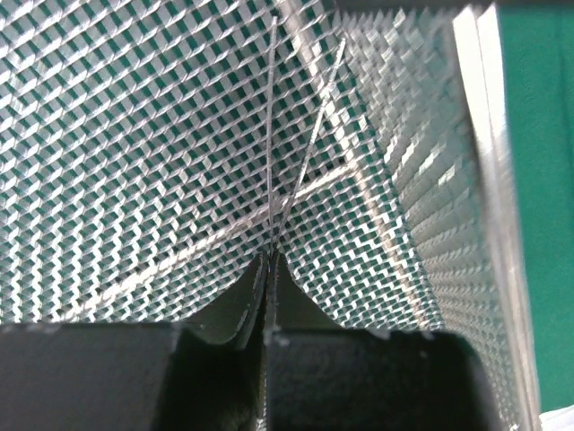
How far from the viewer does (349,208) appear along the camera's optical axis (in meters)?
0.149

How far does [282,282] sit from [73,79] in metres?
0.091

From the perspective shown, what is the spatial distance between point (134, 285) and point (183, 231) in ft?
0.114

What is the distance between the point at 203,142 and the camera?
0.403 feet

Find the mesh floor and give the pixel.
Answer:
[134, 135]

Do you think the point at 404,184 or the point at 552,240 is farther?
the point at 552,240

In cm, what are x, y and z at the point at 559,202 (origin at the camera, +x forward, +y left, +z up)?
(17.0, -13.4, 0.8)

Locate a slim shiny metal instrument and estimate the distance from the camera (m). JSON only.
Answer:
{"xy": [272, 135], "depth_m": 0.125}

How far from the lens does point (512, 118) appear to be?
143mm

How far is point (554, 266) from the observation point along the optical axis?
193 millimetres

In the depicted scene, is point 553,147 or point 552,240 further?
point 552,240

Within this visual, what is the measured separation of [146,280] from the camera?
5.86 inches

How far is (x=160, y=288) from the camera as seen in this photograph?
0.500 ft

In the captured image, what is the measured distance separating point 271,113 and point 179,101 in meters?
0.030

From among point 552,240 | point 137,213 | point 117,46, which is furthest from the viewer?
point 552,240

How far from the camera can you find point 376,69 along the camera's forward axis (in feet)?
0.358

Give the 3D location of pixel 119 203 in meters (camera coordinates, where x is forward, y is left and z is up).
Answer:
(0.129, 0.061, 0.006)

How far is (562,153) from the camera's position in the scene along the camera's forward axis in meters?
0.156

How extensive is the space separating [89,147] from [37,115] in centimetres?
1.8
